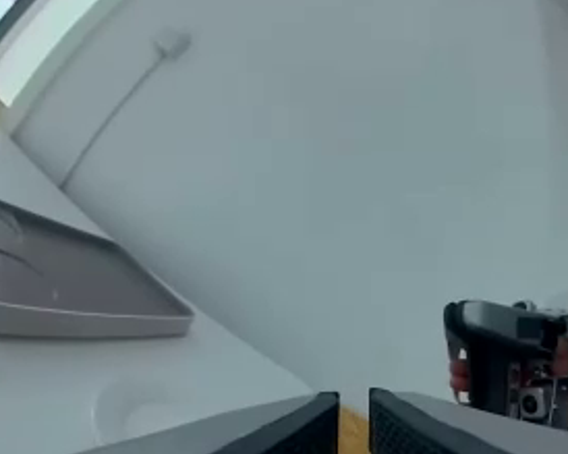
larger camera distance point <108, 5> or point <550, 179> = point <108, 5>
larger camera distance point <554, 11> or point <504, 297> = point <554, 11>
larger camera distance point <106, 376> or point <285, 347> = point <285, 347>
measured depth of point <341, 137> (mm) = 778
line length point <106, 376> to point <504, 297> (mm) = 851
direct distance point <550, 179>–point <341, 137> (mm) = 648
